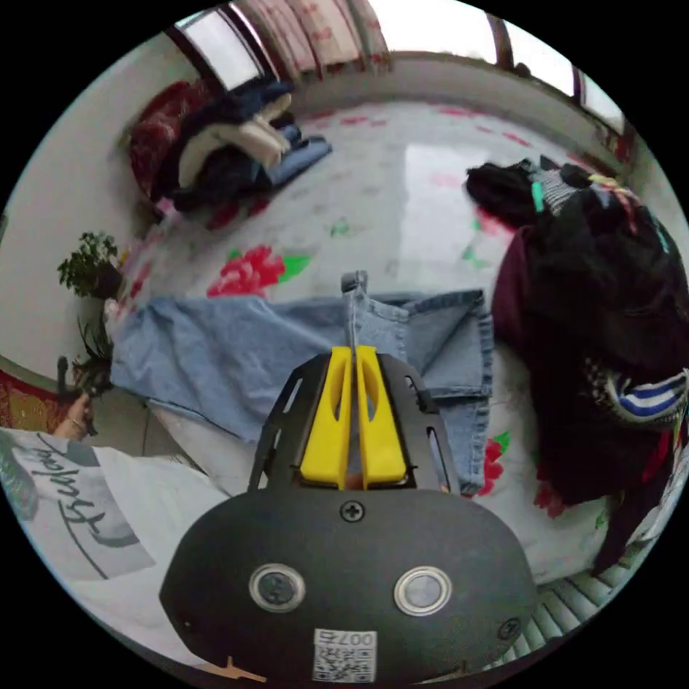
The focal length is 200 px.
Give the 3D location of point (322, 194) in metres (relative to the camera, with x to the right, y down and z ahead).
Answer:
(-0.049, -0.332, 0.385)

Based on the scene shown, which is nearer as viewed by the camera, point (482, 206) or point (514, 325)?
point (514, 325)

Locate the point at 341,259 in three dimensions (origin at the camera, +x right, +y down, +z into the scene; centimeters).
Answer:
(-0.4, -13.2, 30.6)

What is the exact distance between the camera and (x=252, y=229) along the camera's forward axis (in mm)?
400

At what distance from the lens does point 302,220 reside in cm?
36.4

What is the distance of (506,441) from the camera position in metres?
0.18

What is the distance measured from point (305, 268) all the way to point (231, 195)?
17.32 inches

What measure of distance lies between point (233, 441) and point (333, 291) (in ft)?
0.86

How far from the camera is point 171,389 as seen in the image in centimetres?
30.1

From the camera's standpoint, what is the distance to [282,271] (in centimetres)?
32.7

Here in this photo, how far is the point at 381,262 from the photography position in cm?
28.9

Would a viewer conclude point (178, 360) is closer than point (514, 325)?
No

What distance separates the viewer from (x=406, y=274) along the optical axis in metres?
0.27

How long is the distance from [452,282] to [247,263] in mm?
362

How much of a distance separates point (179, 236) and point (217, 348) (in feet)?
2.10

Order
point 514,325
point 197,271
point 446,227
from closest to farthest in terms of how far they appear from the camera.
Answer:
point 514,325
point 446,227
point 197,271

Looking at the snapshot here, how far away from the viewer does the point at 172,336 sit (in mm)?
322

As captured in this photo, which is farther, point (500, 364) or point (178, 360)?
point (178, 360)

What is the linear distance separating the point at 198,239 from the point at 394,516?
72.8cm

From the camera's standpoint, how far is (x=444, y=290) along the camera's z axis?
0.25m

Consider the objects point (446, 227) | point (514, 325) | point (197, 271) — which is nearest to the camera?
point (514, 325)

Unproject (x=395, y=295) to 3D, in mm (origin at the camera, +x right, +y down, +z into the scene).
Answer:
(67, -63, 259)
